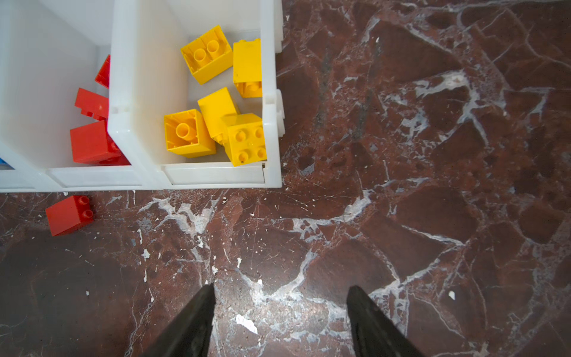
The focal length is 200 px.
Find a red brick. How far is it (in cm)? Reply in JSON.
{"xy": [69, 215], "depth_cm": 22.6}
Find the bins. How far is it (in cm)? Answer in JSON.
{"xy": [213, 176], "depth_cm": 18.5}
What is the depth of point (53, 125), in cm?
20.3
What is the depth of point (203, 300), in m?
0.082
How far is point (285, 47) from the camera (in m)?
0.228
